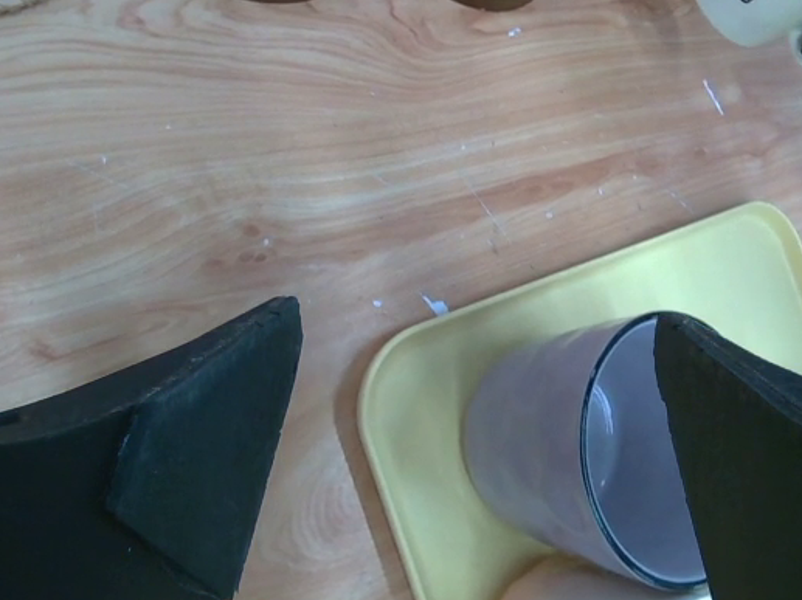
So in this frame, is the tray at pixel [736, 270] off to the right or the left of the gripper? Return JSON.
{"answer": "right"}
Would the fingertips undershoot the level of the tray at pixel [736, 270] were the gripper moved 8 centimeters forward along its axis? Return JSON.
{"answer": true}
